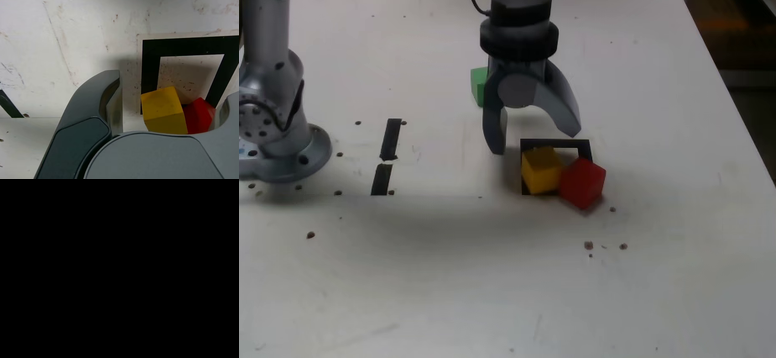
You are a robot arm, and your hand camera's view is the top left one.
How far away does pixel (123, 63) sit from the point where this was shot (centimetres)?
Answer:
The depth is 15.8 centimetres.
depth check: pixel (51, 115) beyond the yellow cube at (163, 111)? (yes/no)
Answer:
Yes.
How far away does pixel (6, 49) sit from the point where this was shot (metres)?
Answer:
Roughly 0.146 metres.
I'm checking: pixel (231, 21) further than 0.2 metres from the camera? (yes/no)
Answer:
No.
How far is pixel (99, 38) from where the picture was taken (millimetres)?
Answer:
Approximately 140 millimetres.
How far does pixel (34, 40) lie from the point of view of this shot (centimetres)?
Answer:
It's about 14.1 centimetres away.
